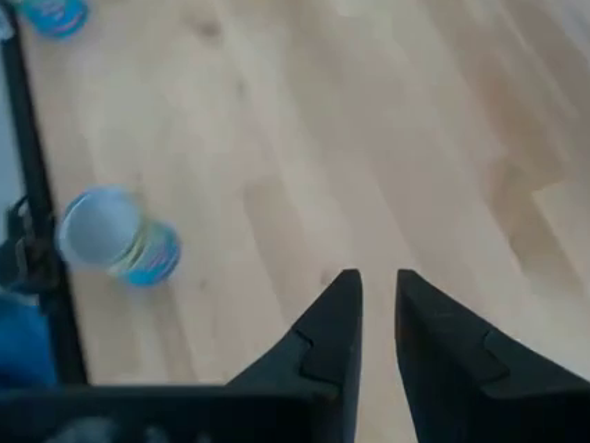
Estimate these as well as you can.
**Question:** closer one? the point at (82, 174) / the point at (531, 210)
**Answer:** the point at (531, 210)

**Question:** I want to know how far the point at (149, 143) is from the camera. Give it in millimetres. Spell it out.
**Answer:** five hundred nineteen millimetres

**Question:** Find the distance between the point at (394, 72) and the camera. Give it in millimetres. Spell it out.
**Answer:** five hundred six millimetres

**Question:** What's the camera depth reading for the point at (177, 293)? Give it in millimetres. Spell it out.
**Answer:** four hundred sixty-three millimetres

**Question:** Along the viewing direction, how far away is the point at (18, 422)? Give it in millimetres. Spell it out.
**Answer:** thirty-seven millimetres

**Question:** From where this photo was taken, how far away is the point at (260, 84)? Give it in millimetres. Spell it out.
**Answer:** five hundred twenty-four millimetres

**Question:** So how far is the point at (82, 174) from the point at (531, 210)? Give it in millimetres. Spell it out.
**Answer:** four hundred eighty-four millimetres

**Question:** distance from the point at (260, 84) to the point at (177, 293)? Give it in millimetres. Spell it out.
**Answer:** two hundred fifty-two millimetres

